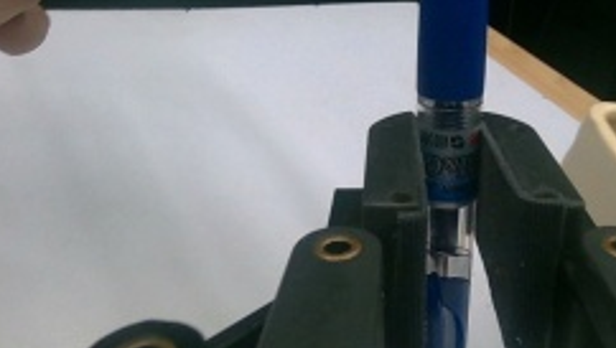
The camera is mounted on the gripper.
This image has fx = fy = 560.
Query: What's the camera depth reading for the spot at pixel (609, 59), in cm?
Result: about 138.8 cm
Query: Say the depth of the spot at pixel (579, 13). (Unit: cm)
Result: about 132.7 cm
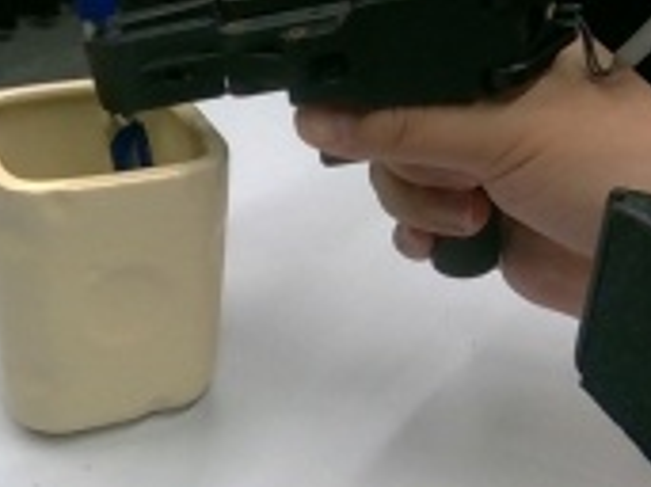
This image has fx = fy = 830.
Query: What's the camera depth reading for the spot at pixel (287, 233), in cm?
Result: about 43.9 cm
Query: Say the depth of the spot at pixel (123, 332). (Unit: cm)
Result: about 27.6 cm
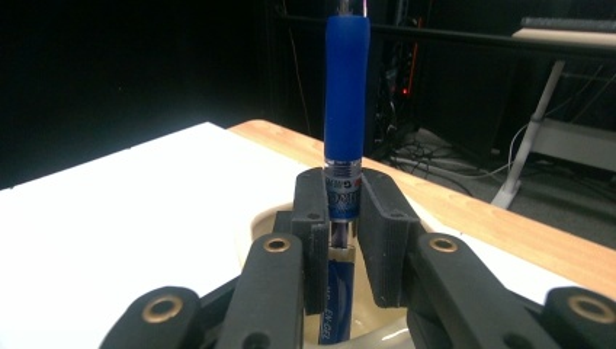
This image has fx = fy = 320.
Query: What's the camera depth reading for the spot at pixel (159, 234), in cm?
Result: about 28.4 cm
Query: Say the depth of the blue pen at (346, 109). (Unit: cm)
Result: about 7.6 cm
